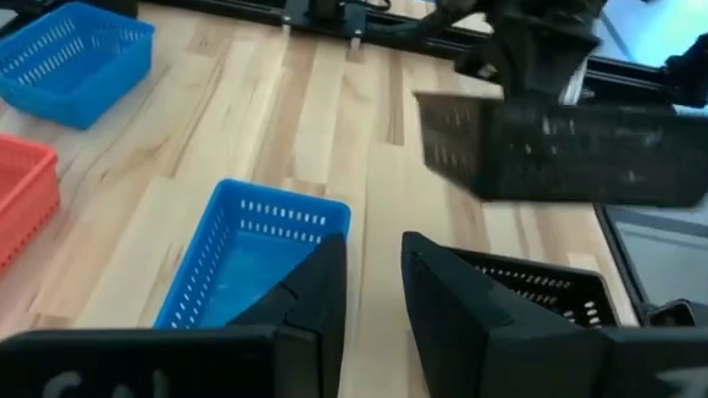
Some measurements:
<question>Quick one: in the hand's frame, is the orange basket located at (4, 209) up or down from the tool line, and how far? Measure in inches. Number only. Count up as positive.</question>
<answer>-2.3</answer>
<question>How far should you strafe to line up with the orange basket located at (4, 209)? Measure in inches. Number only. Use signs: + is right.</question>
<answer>-9.9</answer>
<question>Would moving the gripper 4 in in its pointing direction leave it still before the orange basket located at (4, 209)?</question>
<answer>yes</answer>
